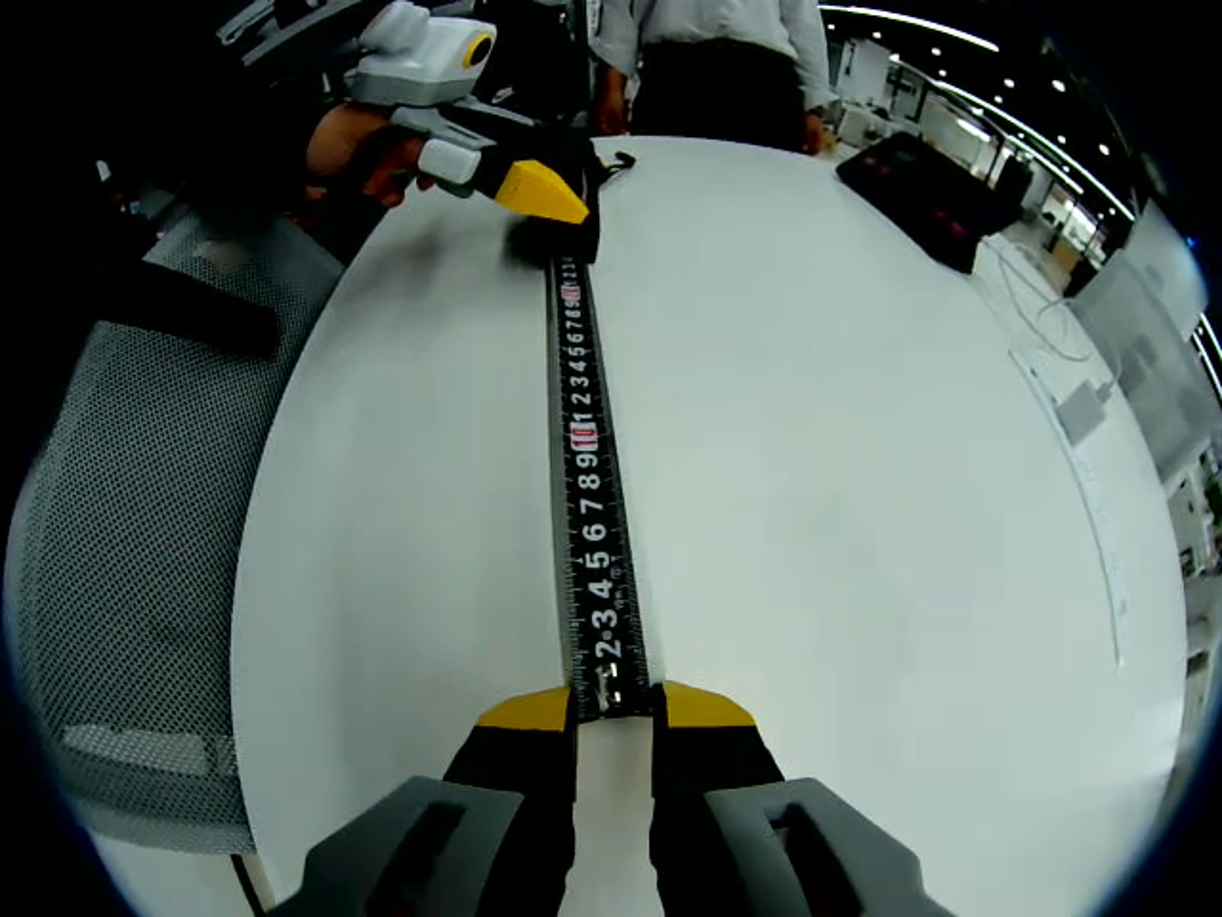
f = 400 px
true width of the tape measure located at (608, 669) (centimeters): 2.4
